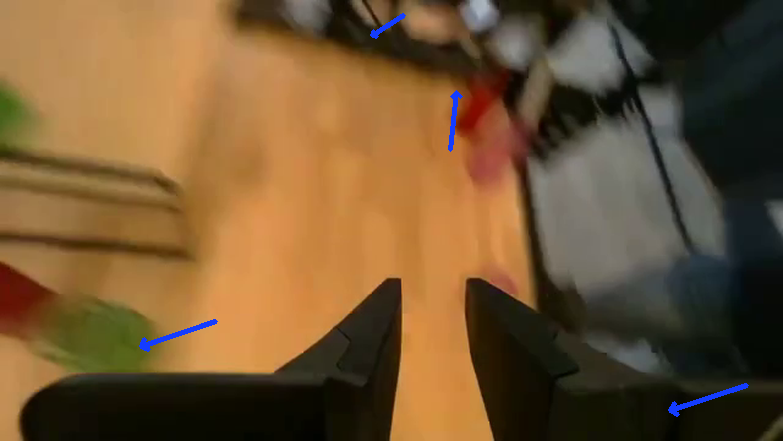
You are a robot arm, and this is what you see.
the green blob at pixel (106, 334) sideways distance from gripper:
Left 25.2 cm.
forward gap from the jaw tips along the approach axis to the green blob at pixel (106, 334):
17.8 cm.
